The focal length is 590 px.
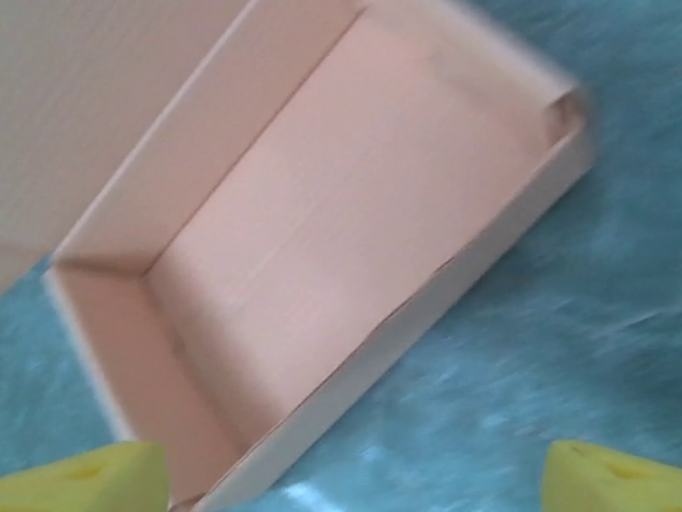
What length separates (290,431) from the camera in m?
0.166

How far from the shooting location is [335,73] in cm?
21.2

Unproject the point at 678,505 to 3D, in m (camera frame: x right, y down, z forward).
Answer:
(0.041, 0.030, 0.071)

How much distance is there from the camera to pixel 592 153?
165mm

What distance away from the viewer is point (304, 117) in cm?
21.5

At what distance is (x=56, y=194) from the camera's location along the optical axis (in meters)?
0.195

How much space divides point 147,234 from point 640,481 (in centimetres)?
19.3

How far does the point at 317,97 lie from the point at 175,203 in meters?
0.067

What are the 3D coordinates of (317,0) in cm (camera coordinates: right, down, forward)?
(-0.8, -8.6, 19.6)

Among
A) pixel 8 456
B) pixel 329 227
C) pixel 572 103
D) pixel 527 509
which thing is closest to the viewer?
pixel 572 103

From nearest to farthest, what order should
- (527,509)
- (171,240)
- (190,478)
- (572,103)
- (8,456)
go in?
(572,103), (527,509), (190,478), (171,240), (8,456)

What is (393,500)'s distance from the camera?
0.176 meters

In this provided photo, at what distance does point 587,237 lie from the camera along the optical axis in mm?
162

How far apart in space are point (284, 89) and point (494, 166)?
8.4 cm

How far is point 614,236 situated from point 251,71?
12.8 centimetres

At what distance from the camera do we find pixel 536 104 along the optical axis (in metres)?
0.140

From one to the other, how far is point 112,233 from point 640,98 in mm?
180

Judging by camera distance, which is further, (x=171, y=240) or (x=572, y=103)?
(x=171, y=240)

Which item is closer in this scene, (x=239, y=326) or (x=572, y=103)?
(x=572, y=103)

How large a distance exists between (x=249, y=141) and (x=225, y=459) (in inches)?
4.48

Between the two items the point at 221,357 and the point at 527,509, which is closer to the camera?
the point at 527,509

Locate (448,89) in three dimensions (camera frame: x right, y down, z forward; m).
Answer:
(0.035, -0.054, 0.189)

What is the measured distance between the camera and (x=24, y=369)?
0.884 feet
